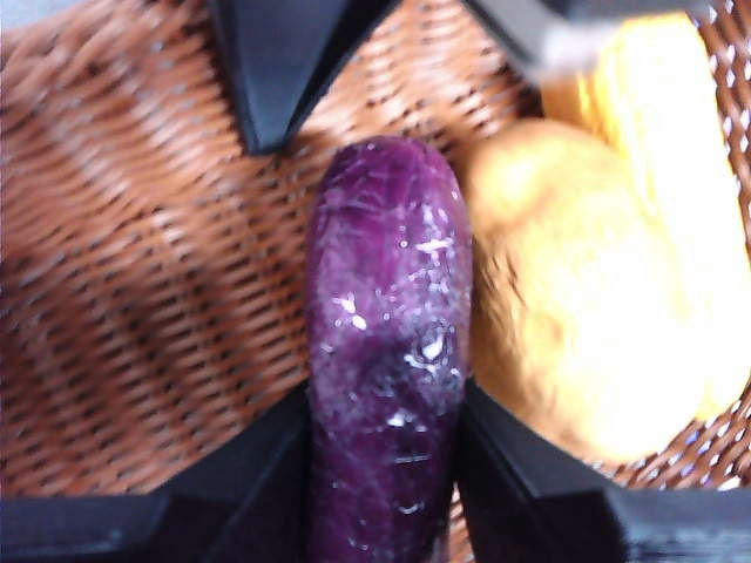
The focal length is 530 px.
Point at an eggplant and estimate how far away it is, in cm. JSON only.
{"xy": [387, 327], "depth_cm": 9.0}
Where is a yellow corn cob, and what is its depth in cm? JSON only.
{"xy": [669, 151], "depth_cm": 15.2}
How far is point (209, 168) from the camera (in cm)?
17.3
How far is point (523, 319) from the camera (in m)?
0.13
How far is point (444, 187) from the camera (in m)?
0.10
